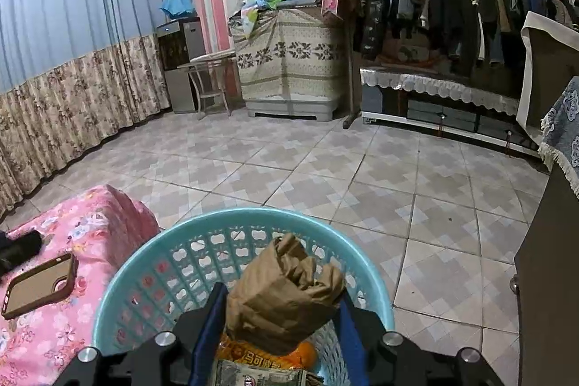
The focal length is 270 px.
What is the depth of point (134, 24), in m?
2.031
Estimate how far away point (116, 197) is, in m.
0.474
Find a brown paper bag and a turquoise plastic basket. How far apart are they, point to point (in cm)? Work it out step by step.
Brown paper bag: at (277, 304), depth ≈ 10.7 cm
Turquoise plastic basket: at (169, 277), depth ≈ 27.7 cm
Gap in the image plane ≈ 12.2 cm
Depth gap = 27.7 − 10.7 = 17.0 cm
Straight-line distance = √(gap in the image plane² + depth gap²) = √(12.2² + 17.0²) = 20.9 cm
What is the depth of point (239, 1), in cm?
167.4
